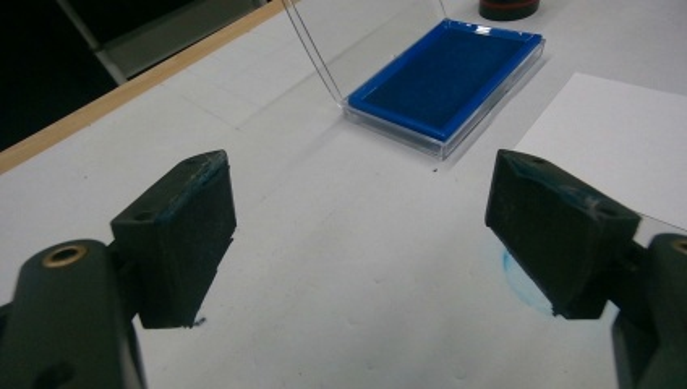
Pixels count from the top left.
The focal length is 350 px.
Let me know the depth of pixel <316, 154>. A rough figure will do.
It's about 10 inches away.
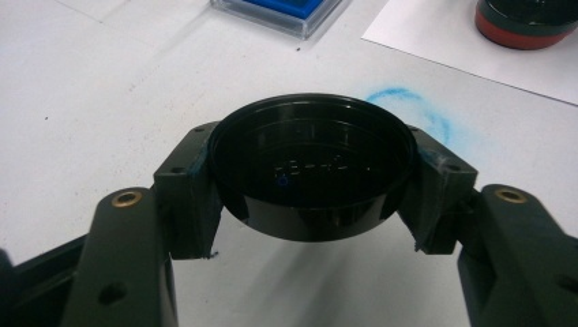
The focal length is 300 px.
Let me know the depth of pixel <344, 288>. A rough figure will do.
It's about 5 inches away.
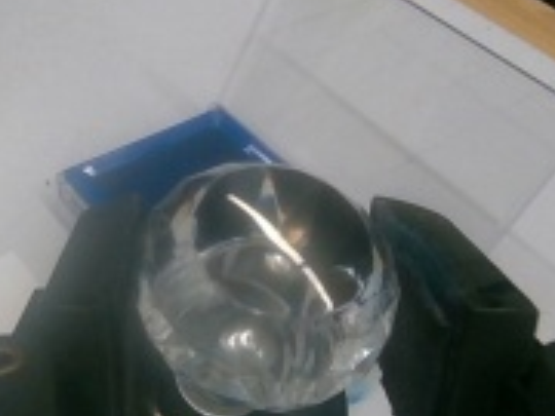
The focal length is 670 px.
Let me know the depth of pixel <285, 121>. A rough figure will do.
It's about 12 inches away.
